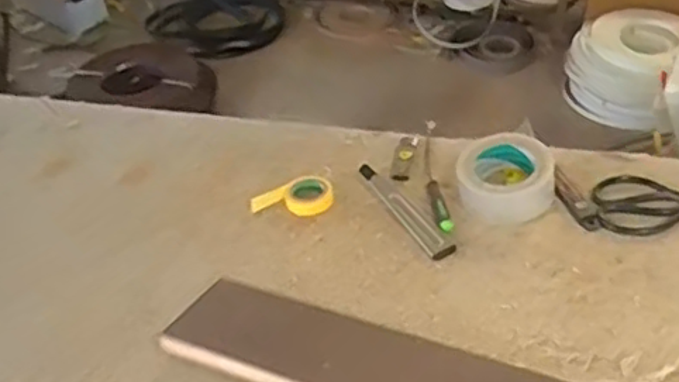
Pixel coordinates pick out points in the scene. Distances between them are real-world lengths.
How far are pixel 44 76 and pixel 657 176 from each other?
7.429ft

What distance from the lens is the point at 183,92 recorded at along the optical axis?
2.50m

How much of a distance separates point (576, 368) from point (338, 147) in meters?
0.43

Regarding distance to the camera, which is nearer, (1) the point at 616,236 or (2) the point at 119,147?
(1) the point at 616,236

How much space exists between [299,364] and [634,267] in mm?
387

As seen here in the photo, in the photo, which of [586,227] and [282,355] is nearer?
[282,355]

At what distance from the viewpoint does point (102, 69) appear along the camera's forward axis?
2.44 m

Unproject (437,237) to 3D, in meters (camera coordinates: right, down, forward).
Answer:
(0.112, 0.053, 0.896)

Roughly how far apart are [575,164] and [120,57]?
1837mm

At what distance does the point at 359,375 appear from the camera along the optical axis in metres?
0.69

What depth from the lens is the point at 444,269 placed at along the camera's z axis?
2.846ft

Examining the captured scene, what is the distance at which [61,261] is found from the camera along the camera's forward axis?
89.5 cm

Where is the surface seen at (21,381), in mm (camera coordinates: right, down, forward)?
(-303, 183, 805)

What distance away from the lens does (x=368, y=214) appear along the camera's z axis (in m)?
0.94

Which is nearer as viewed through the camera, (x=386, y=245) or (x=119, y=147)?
(x=386, y=245)

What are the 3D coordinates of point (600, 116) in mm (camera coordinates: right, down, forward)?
(872, -250, 2560)

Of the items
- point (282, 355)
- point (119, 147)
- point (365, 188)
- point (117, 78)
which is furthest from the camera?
point (117, 78)

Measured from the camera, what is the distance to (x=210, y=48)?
9.479 feet

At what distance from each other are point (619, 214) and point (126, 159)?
2.174 feet

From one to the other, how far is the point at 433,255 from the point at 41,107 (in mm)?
596

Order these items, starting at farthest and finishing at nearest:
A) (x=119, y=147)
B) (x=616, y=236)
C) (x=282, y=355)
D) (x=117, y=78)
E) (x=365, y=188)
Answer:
1. (x=117, y=78)
2. (x=119, y=147)
3. (x=365, y=188)
4. (x=616, y=236)
5. (x=282, y=355)

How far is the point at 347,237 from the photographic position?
92.1 cm

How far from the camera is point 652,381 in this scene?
0.72 m
